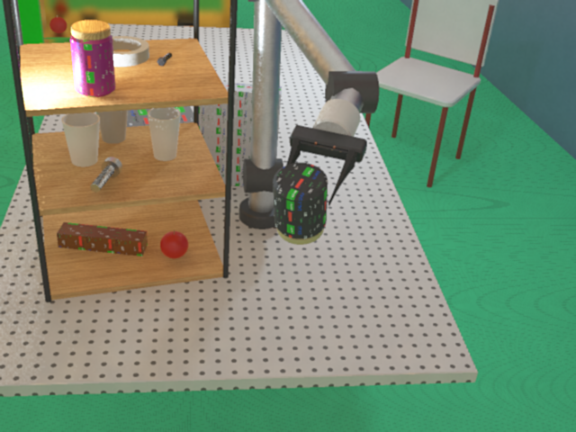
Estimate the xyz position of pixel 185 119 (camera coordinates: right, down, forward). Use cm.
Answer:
(-29.6, -28.1, 210.4)

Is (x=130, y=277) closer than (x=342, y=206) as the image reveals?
Yes

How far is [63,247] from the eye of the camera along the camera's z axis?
1.574m

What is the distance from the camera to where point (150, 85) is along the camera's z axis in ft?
4.409

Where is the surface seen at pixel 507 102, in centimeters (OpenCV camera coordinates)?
(137.5, -71.5, 455.2)

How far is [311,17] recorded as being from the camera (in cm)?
144.2

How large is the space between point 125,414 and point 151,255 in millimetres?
884

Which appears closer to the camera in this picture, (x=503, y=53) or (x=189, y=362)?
(x=189, y=362)

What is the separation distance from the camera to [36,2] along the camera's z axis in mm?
4114

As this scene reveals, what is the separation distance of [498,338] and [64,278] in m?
1.740

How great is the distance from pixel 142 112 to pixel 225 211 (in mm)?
790

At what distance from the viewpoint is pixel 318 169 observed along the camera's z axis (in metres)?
1.155

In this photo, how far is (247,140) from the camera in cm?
179.8

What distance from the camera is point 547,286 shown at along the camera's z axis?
9.721ft

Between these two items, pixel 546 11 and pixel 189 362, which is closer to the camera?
pixel 189 362

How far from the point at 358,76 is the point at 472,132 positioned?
2.942 metres

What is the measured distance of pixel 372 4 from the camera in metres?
6.102
